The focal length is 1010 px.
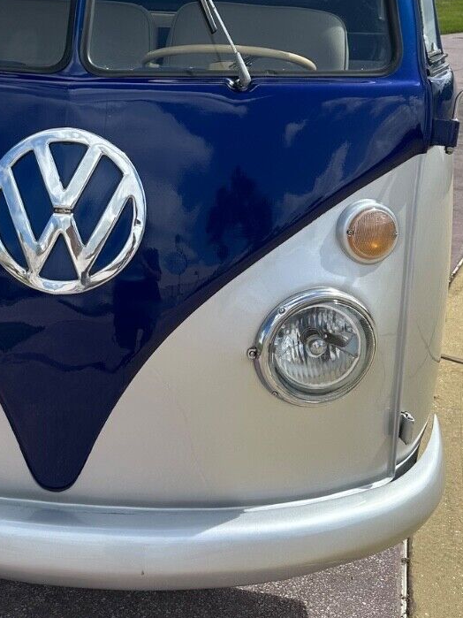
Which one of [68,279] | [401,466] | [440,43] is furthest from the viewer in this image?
[440,43]

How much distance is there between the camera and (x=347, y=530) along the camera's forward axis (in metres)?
2.35

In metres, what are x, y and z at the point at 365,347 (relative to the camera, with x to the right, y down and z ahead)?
(0.30, 0.08, 2.33)

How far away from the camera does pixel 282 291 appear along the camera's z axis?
2.25 metres

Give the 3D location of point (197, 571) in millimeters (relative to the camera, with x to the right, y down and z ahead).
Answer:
(-77, 558, 2235)

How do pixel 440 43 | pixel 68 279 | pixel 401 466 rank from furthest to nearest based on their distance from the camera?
pixel 440 43 > pixel 401 466 > pixel 68 279

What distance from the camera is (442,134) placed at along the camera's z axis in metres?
2.54

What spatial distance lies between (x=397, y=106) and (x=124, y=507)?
1120mm

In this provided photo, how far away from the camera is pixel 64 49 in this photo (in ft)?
7.87

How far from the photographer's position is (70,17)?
245cm

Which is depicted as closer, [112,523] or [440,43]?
[112,523]

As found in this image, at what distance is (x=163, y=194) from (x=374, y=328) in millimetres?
563

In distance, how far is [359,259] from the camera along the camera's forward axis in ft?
7.62

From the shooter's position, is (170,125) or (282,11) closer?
(170,125)

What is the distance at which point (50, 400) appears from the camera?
2245 millimetres

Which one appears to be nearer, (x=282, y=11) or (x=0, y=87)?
(x=0, y=87)

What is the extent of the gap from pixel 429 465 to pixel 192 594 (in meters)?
0.80

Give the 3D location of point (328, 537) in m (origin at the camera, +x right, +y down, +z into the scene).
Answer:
(0.21, 0.50, 2.33)

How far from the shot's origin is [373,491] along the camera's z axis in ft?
8.11

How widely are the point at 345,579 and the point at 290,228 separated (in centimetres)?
127

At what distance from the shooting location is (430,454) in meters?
2.68

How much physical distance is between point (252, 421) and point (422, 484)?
51cm

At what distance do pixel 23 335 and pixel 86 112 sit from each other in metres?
0.52
